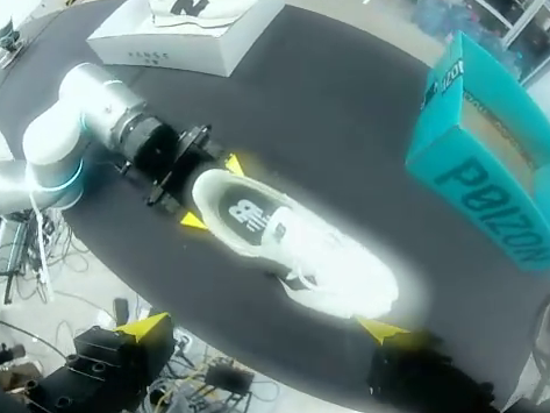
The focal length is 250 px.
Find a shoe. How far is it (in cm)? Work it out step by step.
Location: (326, 272)
Edges: (275, 272), (314, 214)
Span in the image = sqrt((314 - 275)**2 + (272 - 214)**2) = 70 px
True span ~ 7.9 cm
Distance from the camera = focal length * true span / span in the image = 250 * 7.9 / 70 = 28.2 cm
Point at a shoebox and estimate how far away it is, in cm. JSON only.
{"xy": [127, 40], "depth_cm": 32.4}
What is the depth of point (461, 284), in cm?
32.0
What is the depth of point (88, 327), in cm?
111.6
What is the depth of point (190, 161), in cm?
31.7
